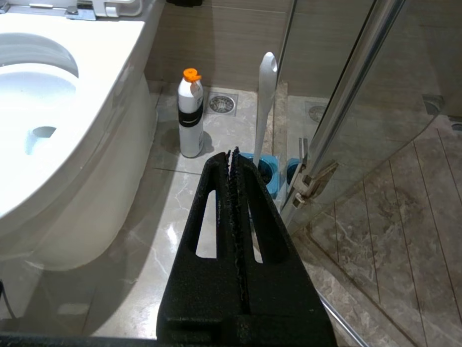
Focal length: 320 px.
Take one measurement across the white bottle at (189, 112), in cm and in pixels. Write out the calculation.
Real size: about 6.1 cm
Endpoints: (178, 112), (202, 112)
Size in pixels = 202 - 178 = 24 px
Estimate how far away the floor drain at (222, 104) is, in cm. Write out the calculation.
Real size: about 8.2 cm
Endpoints: (209, 104), (234, 104)
Size in pixels = 234 - 209 = 25 px
Distance = focal length * real size / size in pixels = 320 * 8.2 / 25 = 105.0 cm
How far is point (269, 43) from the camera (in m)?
0.92
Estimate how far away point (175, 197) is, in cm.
84.7
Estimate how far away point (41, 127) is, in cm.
68.4
